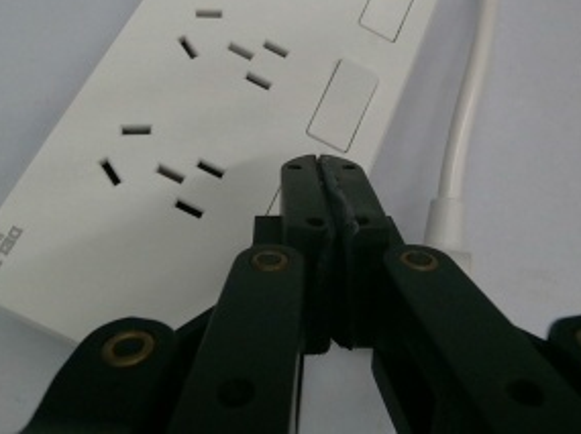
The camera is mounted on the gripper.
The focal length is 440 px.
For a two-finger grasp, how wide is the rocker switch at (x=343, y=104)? That'd be about 1.5 centimetres.
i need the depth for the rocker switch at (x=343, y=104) About 13.8 centimetres from the camera.
